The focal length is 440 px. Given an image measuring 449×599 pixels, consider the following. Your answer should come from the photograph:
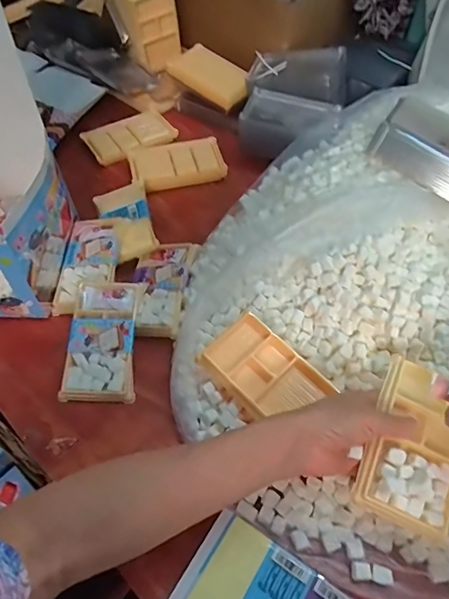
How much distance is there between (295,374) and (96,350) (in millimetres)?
214

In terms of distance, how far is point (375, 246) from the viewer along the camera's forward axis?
0.48 m

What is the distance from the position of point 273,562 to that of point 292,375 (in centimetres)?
16.2

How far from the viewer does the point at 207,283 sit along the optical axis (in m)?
0.50

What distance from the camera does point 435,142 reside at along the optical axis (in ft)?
1.68

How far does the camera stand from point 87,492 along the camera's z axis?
1.008ft

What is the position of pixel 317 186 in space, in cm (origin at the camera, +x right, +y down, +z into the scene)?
(11.2, -13.6, 52.7)

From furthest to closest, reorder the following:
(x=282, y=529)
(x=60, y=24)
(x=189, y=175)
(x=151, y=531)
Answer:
(x=60, y=24) → (x=189, y=175) → (x=282, y=529) → (x=151, y=531)

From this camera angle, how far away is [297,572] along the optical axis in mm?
367

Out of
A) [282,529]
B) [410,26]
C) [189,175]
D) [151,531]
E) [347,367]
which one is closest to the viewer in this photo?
[151,531]

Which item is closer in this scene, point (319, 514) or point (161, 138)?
point (319, 514)

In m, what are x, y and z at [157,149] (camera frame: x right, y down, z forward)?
(-0.107, -0.239, 0.700)

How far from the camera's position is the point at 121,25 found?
757 millimetres

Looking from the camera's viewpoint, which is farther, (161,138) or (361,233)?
(161,138)

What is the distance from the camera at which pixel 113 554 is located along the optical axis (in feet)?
1.01

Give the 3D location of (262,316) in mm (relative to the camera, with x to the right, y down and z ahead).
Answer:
(43, 20, 502)

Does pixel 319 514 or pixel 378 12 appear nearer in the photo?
pixel 319 514

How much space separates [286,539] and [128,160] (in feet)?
1.86

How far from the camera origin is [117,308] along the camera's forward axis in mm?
497

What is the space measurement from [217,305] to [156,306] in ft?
0.23

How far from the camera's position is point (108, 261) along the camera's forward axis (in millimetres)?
536

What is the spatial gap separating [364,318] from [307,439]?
0.17 m

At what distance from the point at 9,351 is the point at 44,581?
282mm
